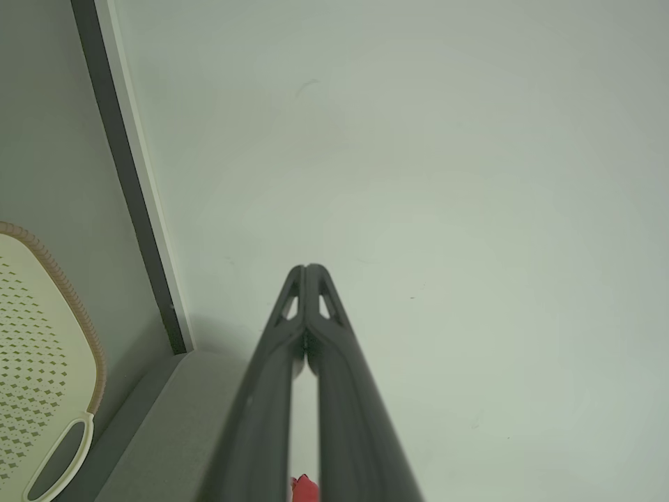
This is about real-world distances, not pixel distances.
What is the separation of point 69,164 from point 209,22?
1.094 feet

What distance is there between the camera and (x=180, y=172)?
2.070ft

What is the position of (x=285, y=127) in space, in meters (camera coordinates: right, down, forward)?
(-0.082, -0.203, 0.567)

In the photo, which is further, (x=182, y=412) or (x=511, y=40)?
(x=182, y=412)

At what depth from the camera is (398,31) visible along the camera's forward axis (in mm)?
470

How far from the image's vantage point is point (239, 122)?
0.573m

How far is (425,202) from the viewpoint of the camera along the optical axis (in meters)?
0.547

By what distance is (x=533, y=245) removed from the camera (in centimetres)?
55.8

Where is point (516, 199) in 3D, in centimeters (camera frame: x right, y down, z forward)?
(26.3, -7.4, 52.4)

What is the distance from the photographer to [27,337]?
1.361 ft

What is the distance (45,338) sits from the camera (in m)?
0.419

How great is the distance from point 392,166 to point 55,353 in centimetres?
55.9

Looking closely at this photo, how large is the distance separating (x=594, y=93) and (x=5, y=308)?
78.4 centimetres

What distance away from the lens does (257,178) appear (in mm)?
623

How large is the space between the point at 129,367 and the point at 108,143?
479 millimetres

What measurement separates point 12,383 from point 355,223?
556mm

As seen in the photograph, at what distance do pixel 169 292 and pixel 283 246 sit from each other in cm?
35.4

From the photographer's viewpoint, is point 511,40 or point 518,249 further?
point 518,249

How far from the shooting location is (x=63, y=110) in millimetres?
520

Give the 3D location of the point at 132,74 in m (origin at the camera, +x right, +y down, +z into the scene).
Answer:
(-0.327, -0.288, 0.526)
